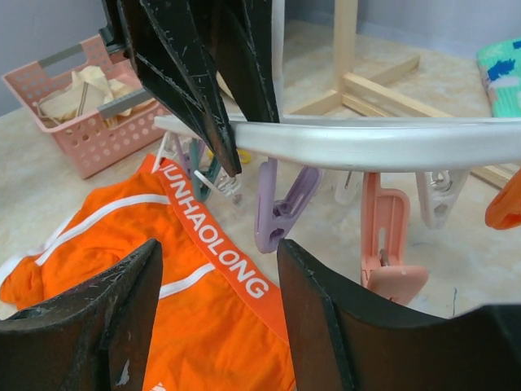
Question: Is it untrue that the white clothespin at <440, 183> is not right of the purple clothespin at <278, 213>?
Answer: Yes.

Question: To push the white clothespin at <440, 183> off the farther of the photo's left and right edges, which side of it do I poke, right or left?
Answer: Right.

